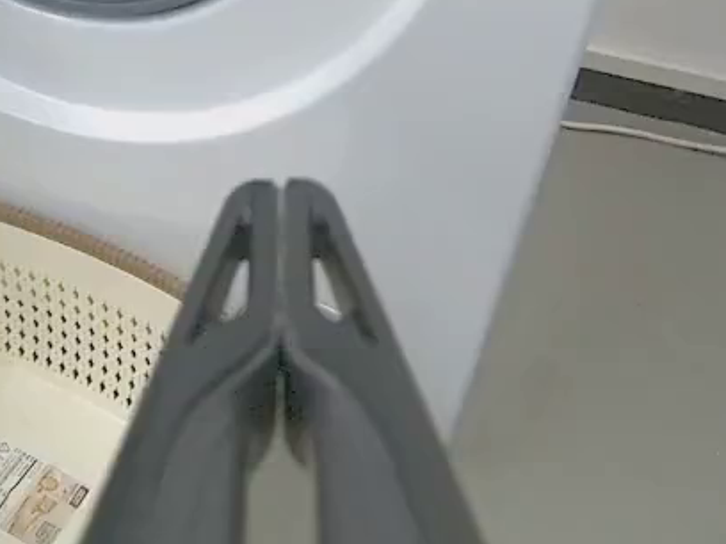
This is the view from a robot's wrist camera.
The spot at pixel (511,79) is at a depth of 436 mm.
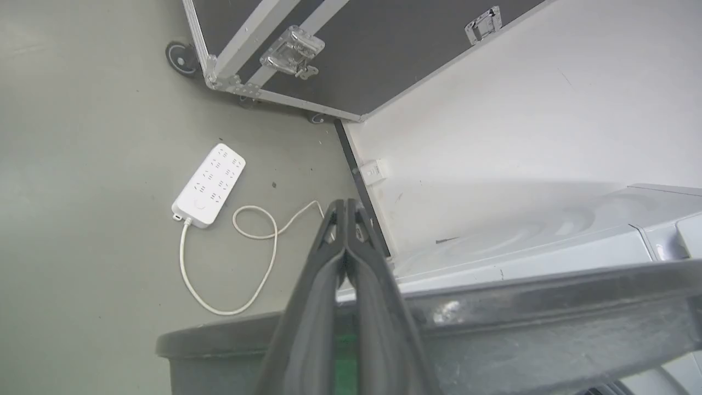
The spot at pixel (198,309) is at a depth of 577 mm.
